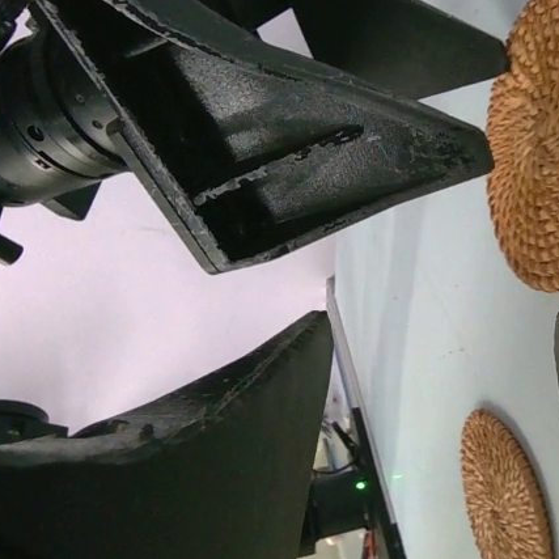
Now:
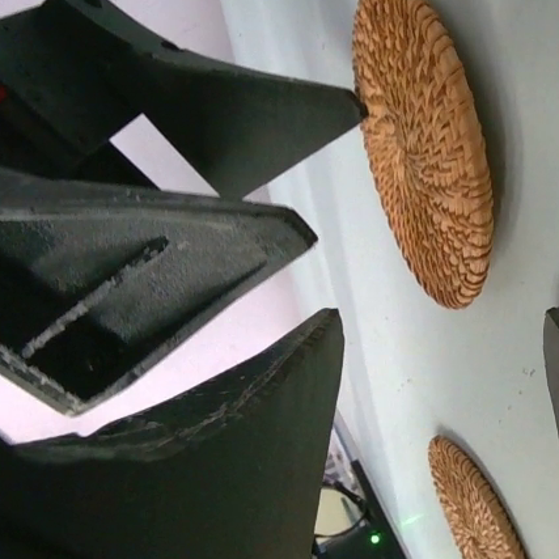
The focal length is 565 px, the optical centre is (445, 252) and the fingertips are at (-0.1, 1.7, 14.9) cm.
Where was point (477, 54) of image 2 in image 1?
out of view
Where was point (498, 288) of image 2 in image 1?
out of view
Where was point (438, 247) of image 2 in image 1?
[545, 234]
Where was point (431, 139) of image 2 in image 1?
out of view
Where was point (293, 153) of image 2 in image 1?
[427, 87]
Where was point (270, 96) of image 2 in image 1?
[425, 25]
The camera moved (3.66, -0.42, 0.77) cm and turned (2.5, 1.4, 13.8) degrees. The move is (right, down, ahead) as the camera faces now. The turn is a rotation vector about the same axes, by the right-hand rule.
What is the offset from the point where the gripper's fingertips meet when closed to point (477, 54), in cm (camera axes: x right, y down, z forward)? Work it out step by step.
In image 1: out of view, so can't triangulate
Estimated depth ≈ 14.2 cm
Right of the camera = (x − centre x) × depth / focal length = (477 − 445) × 14.2 / 565 = 0.8 cm
Down from the camera = (y − centre y) × depth / focal length = (54 − 252) × 14.2 / 565 = -5.0 cm
From the fingertips = (right, down, depth) − fingertips = (0.8, -5.0, 14.2) − (-0.1, 1.7, 14.9) = (0.9, -6.7, -0.7) cm
Between the fingers? no
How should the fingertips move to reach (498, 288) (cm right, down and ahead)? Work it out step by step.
In image 1: out of view, so can't triangulate
Estimated depth ≈ 17.5 cm
Right of the camera = (x − centre x) × depth / focal length = (498 − 445) × 17.5 / 565 = 1.6 cm
Down from the camera = (y − centre y) × depth / focal length = (288 − 252) × 17.5 / 565 = 1.1 cm
From the fingertips = (right, down, depth) − fingertips = (1.6, 1.1, 17.5) − (-0.1, 1.7, 14.9) = (1.7, -0.6, 2.6) cm
Between the fingers? no
